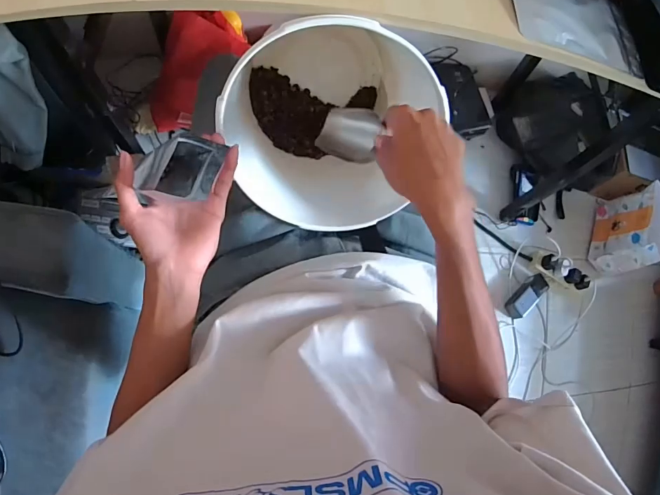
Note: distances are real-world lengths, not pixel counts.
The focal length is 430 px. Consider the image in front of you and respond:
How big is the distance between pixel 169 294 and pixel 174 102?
796 millimetres

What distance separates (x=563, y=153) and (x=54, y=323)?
1.260 m

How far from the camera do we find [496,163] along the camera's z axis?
3.883ft

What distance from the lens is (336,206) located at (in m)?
0.526

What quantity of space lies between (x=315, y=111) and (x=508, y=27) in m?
0.331

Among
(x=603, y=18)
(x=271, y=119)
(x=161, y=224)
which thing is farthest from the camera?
(x=271, y=119)

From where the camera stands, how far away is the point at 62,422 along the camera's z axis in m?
0.516

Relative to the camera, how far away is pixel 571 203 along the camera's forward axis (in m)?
1.213

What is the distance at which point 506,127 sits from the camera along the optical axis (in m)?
1.167

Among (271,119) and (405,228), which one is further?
(271,119)

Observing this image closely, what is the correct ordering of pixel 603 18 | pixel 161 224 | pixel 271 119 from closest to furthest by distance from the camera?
pixel 161 224 → pixel 603 18 → pixel 271 119

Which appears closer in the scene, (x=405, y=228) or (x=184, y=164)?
(x=184, y=164)

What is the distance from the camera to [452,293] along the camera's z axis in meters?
0.366

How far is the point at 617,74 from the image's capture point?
1.319 ft

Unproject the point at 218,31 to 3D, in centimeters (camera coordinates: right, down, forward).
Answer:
(-24.3, -49.5, 87.8)

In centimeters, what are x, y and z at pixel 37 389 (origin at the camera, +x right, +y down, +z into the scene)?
(-42.5, 22.6, 51.3)

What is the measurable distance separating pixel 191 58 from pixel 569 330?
1274mm

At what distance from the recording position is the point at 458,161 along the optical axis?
14.18 inches

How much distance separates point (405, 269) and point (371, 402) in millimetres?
173

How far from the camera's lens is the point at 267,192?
50.2 cm

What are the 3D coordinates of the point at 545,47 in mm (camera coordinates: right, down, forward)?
(242, -204, 387)

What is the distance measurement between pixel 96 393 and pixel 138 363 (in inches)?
10.32

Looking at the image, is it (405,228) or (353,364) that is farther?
(405,228)
